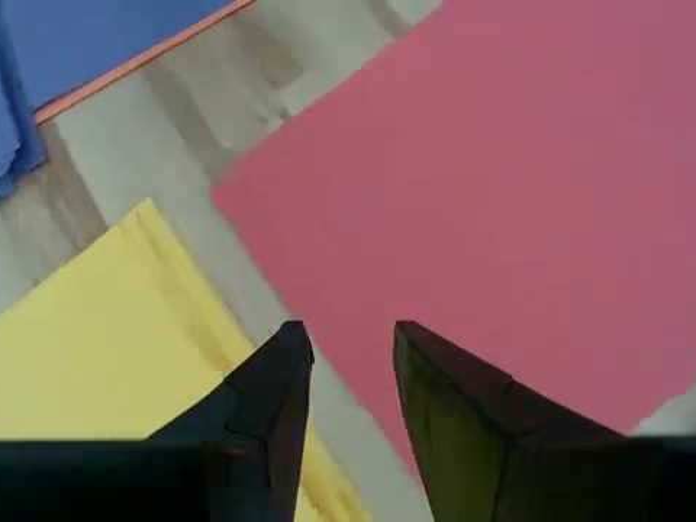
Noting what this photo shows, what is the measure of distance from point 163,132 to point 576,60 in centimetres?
24.4

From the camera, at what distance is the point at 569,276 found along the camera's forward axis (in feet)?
0.793

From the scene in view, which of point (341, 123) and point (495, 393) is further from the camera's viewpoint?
point (341, 123)

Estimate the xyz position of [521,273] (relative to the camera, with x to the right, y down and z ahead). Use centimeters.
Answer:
(8.7, 0.6, 24.5)

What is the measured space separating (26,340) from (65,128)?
0.460 feet

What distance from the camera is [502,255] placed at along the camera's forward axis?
247 mm

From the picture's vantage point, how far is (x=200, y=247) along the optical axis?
10.56 inches

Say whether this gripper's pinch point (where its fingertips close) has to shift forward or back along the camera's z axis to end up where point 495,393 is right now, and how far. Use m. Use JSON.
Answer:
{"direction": "back", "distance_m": 0.038}

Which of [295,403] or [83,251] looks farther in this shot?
[83,251]

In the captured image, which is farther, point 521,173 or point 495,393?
point 521,173

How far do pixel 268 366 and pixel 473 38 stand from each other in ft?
0.856

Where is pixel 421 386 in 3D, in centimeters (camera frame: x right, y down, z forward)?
(1.3, 2.3, 8.7)

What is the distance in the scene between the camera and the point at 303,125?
0.278 metres

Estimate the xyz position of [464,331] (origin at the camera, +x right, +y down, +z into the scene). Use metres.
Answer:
(0.058, 0.035, 0.241)

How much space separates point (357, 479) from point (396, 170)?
0.163 metres

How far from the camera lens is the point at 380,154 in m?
0.268

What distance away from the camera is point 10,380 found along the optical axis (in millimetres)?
262

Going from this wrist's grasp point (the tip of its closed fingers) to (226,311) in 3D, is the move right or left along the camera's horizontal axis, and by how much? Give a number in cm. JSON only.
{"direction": "left", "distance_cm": 6.9}

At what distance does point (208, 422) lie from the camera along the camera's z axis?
0.059m

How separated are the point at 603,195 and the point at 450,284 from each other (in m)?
0.090

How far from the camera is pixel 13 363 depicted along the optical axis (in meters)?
0.264

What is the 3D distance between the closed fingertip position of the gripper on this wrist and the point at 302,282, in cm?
15.0

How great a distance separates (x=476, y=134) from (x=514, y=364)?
124mm

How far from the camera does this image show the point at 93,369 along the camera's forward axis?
258 millimetres

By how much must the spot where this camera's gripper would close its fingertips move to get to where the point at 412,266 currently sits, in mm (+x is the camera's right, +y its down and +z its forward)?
(32, -16, 142)
